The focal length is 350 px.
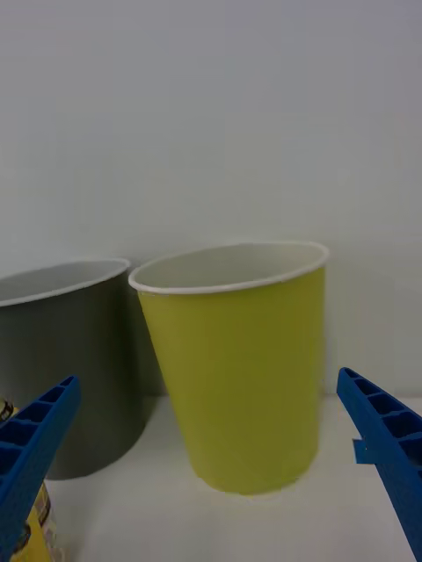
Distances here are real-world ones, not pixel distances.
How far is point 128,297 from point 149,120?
0.23 m

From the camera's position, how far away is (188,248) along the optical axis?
465 mm

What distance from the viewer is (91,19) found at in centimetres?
40.6

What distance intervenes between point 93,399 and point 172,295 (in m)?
0.19

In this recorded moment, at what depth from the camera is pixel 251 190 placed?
0.42 meters

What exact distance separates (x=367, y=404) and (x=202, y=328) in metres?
0.19

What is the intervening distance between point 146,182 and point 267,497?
15.26 inches

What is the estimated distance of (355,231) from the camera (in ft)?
1.36

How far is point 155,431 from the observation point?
455mm

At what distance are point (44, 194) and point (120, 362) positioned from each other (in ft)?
0.86

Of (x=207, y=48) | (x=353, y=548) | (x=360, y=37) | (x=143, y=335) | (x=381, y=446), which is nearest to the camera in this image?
(x=381, y=446)

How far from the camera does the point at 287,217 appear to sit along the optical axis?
0.43 m

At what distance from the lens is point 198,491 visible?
354mm

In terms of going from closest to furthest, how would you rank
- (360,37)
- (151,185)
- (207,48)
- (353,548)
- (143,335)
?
(353,548) → (360,37) → (207,48) → (151,185) → (143,335)

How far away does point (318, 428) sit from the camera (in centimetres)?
40.1

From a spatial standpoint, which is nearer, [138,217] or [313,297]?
[313,297]

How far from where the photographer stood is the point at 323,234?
1.391ft

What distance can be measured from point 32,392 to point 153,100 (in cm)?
36.2

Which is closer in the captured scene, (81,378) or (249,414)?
(249,414)

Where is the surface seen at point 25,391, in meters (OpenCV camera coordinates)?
(-0.189, 0.113, 0.352)

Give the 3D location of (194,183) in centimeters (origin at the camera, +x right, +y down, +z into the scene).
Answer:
(-1.9, -12.5, 43.7)

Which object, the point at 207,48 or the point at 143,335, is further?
the point at 143,335

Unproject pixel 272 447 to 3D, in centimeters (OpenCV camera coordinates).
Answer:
(6.2, 16.5, 34.1)
